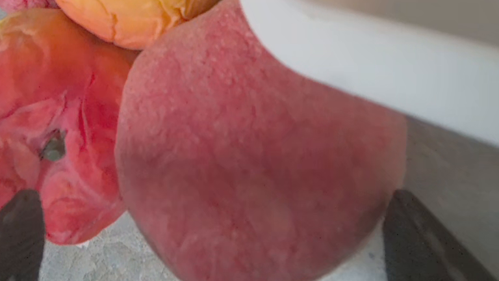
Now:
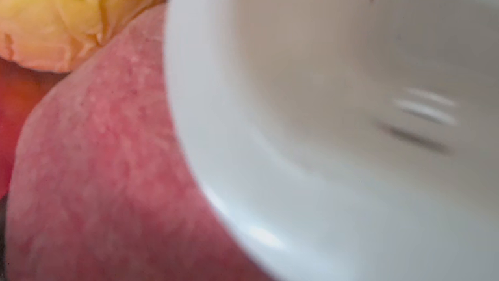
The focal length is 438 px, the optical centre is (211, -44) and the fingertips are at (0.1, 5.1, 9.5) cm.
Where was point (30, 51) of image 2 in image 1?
[130, 27]
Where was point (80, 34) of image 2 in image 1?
[169, 8]
